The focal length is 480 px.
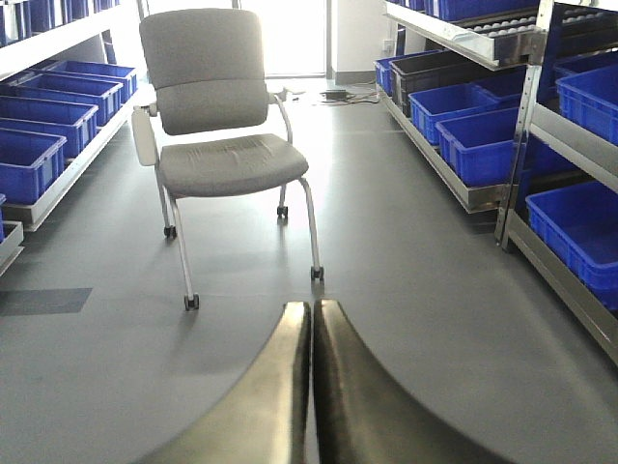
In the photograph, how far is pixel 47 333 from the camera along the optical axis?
1.530 meters

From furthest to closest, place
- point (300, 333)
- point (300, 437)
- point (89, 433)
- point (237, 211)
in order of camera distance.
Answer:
point (237, 211) → point (89, 433) → point (300, 333) → point (300, 437)

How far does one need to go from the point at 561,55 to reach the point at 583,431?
1167 mm

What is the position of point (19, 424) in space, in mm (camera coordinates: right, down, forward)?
(-737, 529, 1231)

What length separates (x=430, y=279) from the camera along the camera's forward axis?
1728 millimetres

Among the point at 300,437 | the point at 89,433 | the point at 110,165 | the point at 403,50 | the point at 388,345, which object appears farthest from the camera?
the point at 403,50

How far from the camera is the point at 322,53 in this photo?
4645 millimetres

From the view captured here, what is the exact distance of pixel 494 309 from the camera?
157.2 cm

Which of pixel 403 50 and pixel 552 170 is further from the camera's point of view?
pixel 403 50

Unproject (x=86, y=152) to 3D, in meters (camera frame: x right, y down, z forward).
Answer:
(-1.107, -0.326, 2.402)

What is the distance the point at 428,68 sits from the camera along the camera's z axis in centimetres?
288.0

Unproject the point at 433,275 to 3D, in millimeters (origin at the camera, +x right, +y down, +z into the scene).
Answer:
(453, 213, 1744)

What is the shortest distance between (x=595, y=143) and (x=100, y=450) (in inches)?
57.80

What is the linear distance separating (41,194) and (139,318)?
739mm

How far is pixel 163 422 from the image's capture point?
1.227 metres

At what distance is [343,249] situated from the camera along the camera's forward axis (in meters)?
1.923

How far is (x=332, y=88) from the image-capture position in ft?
14.133

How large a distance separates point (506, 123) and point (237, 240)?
128.2 centimetres

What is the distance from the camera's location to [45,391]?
132.8 centimetres

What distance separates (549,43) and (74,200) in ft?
7.070

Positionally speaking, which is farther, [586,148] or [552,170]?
[552,170]

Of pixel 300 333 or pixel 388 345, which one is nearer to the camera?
pixel 300 333

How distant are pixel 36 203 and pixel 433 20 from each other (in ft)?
6.146
